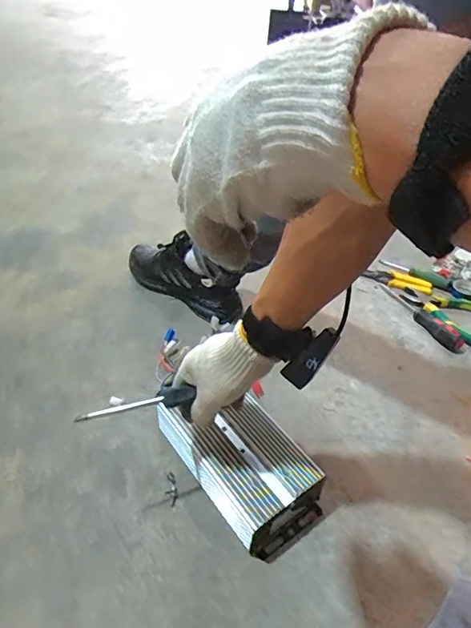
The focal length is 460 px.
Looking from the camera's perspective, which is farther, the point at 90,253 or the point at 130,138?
the point at 130,138

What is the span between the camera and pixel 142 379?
0.773m

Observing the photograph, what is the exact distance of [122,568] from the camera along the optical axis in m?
0.546

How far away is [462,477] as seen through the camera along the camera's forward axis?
2.160ft

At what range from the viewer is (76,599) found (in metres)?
0.518

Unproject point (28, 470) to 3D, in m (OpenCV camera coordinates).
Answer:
(-0.282, 0.213, 0.621)

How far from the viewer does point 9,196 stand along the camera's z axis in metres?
1.119

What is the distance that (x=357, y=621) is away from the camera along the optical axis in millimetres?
516

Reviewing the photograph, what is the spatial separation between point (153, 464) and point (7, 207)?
2.533 ft

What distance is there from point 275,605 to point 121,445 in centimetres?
28.8

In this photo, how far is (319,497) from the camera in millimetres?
621

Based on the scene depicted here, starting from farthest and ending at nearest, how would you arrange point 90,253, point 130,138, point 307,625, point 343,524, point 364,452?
1. point 130,138
2. point 90,253
3. point 364,452
4. point 343,524
5. point 307,625

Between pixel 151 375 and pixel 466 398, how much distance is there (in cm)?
53.2

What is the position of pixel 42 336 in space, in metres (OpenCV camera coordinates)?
(-0.341, 0.040, 0.806)

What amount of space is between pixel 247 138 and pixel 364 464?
589mm

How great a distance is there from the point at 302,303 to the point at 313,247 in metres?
0.061

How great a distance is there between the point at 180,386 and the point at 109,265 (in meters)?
0.540

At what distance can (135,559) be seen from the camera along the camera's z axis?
1.818 feet

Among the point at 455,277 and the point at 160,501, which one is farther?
the point at 455,277

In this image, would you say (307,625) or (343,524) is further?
(343,524)

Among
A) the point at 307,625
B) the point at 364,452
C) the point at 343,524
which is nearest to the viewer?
the point at 307,625

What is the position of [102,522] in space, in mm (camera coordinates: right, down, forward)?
(-170, 266, 582)

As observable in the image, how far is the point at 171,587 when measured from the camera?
53.6cm
